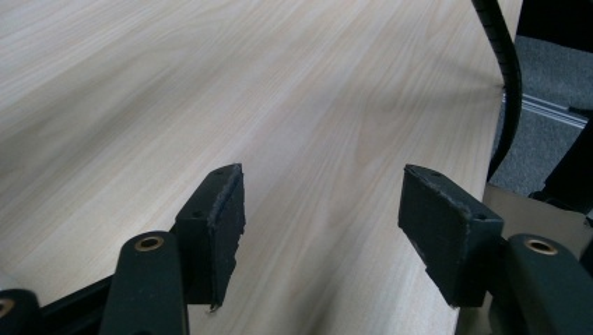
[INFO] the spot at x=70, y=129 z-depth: 190 mm
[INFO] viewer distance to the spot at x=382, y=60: 239 mm
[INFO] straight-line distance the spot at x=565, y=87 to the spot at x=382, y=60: 1355 mm
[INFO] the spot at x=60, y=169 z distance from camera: 173 mm
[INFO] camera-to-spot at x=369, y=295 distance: 139 mm
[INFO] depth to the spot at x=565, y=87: 1156 mm
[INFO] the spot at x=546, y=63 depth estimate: 1234 mm
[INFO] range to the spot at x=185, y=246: 70 mm
